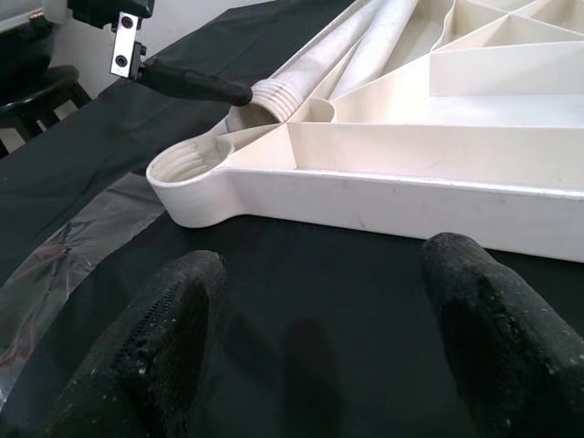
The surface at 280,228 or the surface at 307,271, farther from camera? the surface at 280,228
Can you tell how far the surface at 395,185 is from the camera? 16.0 cm
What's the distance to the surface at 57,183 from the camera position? 35.7 cm
